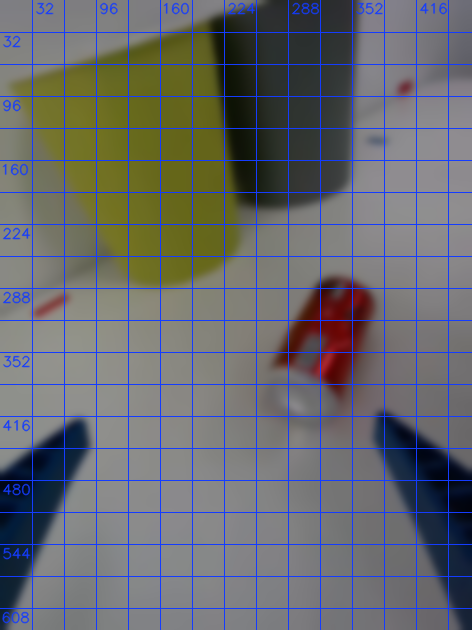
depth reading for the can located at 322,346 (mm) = 257
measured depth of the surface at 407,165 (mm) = 554
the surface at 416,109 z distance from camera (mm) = 716
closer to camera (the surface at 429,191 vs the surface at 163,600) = surface at 163,600
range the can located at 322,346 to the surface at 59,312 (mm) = 347
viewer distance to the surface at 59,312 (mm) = 470
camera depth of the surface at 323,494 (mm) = 229
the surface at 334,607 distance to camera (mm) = 186
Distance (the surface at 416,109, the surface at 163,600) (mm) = 833
